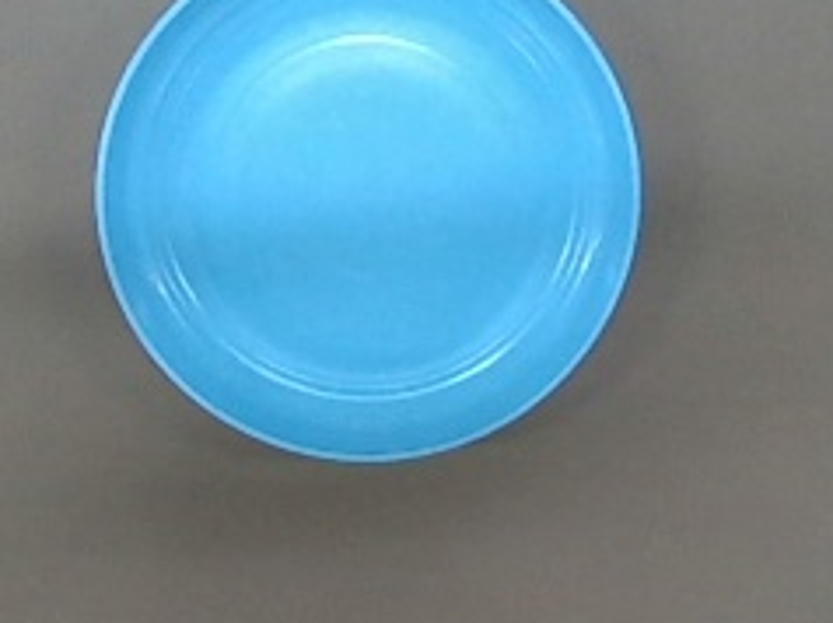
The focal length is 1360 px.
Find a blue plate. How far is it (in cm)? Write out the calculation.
Location: (372, 162)
Endpoints: (99, 194), (638, 194)
Size in pixels = 638 - 99 = 539 px
Actual size ~ 19.6 cm
Distance from the camera = focal length * actual size / size in pixels = 1360 * 19.6 / 539 = 49.5 cm
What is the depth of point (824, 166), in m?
0.513
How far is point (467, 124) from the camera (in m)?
0.502
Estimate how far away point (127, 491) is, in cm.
54.3
